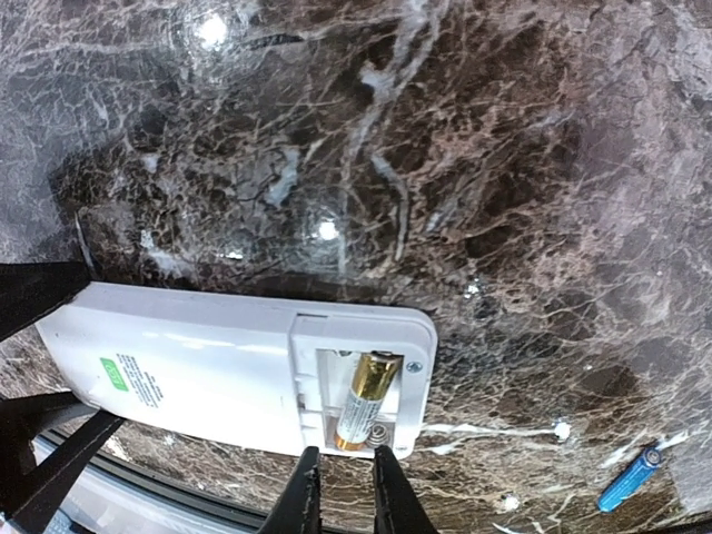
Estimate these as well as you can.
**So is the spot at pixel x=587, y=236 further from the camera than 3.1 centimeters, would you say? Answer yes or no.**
Yes.

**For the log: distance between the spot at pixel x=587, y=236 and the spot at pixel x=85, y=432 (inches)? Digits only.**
7.1

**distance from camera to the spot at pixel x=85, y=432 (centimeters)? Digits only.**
11.7

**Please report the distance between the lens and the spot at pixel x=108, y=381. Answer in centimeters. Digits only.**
11.1

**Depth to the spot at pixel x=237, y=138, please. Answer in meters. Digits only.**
0.082

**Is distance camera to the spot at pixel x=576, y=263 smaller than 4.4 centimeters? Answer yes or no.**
No.

